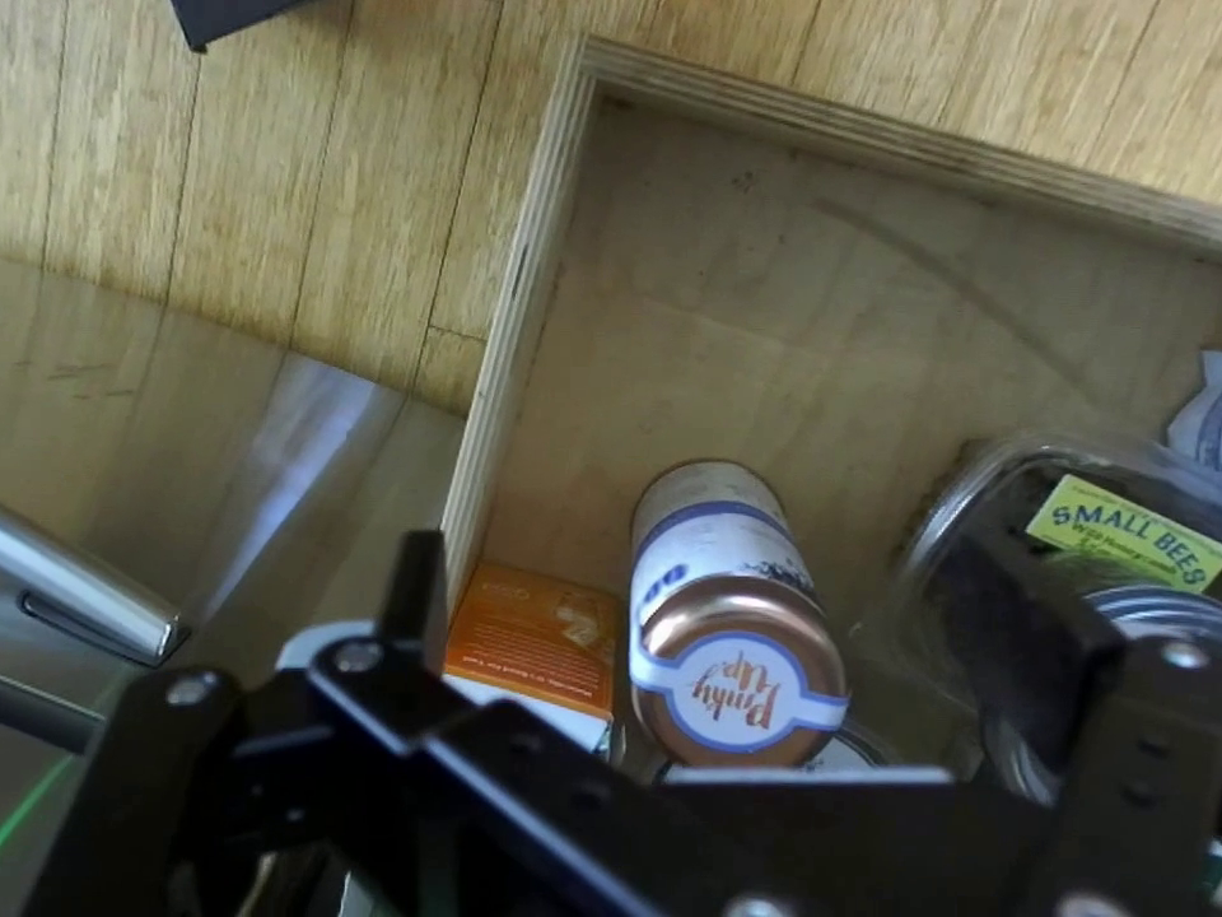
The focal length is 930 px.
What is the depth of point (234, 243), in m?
0.958
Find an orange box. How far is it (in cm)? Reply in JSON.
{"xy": [535, 637], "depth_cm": 37.7}
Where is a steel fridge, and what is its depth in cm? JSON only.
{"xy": [13, 420], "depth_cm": 64.2}
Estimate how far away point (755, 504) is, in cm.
35.9
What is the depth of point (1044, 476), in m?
0.330
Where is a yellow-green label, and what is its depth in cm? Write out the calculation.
Pixel: (1132, 533)
Endpoints: (1044, 502), (1215, 579)
Span in pixels = sqrt((1215 - 1044)^2 + (579 - 502)^2) = 188 px
Real span: about 6.6 cm
Distance from the camera = focal length * real span / span in pixels = 930 * 6.6 / 188 = 32.6 cm
